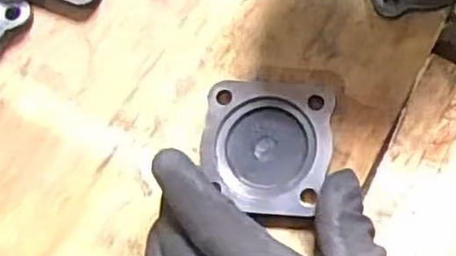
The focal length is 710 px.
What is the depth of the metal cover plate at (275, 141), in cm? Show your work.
Endpoints: (266, 82), (266, 217)
True size ≈ 7.1 cm
Apparent size = 217 - 82 = 135 px
Depth = focal length · true size / apparent size = 710 · 7.1 / 135 = 37.3 cm
